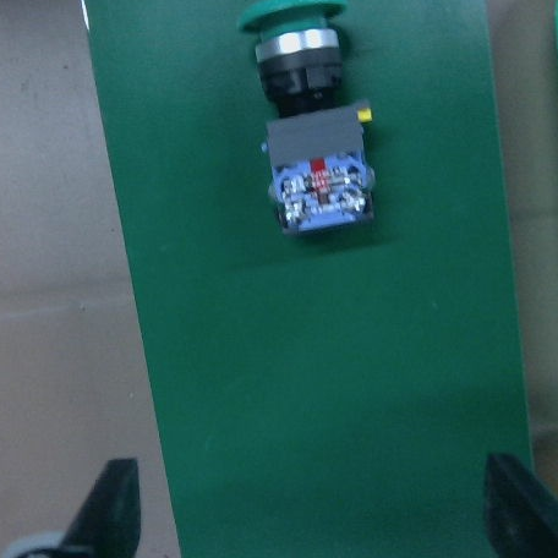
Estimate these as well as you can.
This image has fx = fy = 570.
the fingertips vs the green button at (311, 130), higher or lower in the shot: lower
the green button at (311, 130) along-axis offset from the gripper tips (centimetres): 4.6
